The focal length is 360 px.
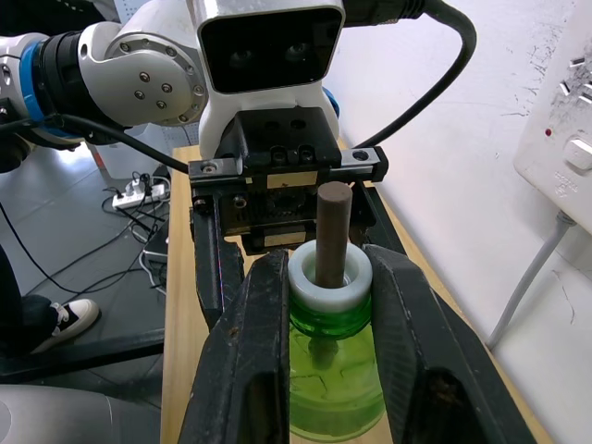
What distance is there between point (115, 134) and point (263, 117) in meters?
0.119

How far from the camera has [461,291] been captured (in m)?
0.365

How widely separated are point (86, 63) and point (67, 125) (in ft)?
0.159

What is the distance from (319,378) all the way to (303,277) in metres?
0.031

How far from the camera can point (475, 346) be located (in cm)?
6.5

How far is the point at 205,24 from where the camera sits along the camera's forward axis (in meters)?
0.107

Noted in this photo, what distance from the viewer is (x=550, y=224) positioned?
25.9cm

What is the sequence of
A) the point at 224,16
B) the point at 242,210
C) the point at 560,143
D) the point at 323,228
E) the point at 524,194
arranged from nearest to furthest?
the point at 323,228, the point at 224,16, the point at 242,210, the point at 560,143, the point at 524,194

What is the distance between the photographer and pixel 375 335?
0.288 feet

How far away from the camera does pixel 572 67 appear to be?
0.196 metres

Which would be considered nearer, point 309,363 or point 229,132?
point 309,363

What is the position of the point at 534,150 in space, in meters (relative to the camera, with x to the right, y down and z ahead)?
(0.157, -0.049, 0.237)

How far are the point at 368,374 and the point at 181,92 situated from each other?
6.95 inches

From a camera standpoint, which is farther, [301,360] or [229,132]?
[229,132]

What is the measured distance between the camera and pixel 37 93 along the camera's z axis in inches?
8.30

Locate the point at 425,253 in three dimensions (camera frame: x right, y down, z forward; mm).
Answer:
(148, 35, 413)

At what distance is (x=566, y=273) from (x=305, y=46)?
247 mm

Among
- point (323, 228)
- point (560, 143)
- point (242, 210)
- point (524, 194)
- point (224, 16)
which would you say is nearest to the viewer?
point (323, 228)

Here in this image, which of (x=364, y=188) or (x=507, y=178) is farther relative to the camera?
(x=507, y=178)

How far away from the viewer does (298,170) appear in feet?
0.438

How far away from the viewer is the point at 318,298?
0.277 ft

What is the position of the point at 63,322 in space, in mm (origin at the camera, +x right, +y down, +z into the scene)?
(-684, 289, 1054)

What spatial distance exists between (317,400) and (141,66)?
0.613ft
